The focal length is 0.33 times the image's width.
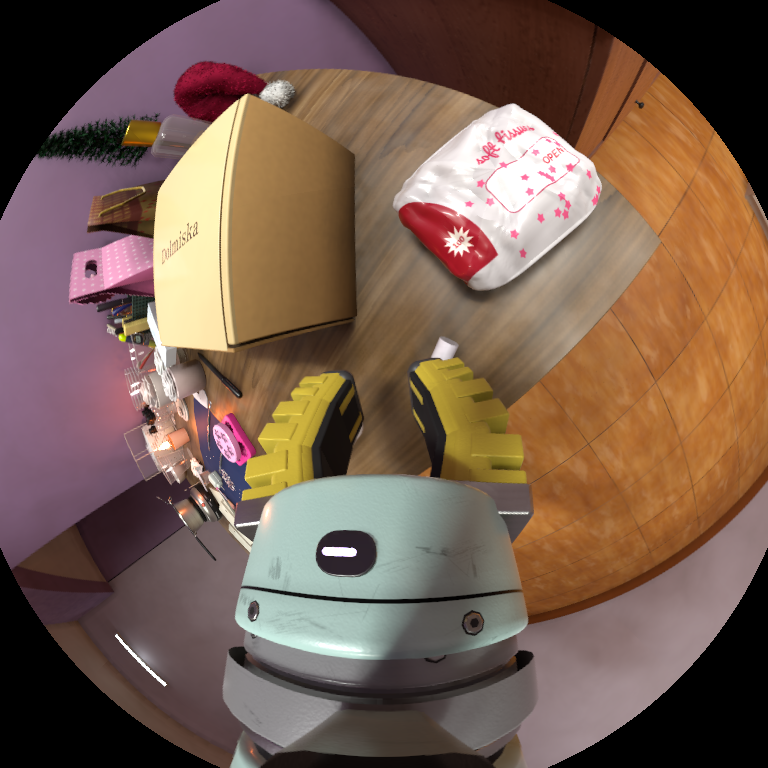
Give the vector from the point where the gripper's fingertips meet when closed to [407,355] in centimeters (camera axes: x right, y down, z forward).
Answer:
(1.6, -3.0, 5.8)

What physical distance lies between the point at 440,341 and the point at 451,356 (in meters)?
0.012

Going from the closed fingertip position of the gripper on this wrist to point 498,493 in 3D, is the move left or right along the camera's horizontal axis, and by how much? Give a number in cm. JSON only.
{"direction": "right", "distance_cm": 2.7}

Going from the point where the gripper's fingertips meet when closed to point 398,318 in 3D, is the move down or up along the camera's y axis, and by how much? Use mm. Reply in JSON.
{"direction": "up", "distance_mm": 55}

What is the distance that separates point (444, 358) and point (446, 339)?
0.013m

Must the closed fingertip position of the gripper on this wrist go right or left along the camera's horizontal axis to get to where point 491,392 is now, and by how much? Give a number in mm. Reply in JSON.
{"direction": "right", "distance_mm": 39}

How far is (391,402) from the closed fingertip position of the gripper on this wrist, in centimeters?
7.7

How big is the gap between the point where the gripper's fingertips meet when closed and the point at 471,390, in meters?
0.044

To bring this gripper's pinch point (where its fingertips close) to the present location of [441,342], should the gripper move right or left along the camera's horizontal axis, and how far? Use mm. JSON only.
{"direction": "right", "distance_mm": 35}

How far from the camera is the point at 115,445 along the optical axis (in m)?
0.414

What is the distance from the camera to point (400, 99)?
10.2cm

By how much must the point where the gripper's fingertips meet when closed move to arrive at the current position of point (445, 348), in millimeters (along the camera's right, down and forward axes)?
(37, -31, 32)

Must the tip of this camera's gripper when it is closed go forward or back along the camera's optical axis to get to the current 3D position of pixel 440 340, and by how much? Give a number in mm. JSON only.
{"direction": "forward", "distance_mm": 34}

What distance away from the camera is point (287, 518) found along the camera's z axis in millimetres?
40

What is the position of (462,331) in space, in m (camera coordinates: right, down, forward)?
(0.050, -0.034, 0.154)

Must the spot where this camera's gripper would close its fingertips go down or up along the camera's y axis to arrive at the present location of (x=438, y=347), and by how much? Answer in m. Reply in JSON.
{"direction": "up", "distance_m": 0.032}

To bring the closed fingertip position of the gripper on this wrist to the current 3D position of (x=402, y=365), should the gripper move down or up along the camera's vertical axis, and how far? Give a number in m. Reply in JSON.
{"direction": "up", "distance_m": 0.023}

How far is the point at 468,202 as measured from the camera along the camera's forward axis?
0.310ft

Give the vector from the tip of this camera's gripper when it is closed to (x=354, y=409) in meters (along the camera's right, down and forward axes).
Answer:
(-0.014, 0.002, 0.000)

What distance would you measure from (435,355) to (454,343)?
1.5 centimetres
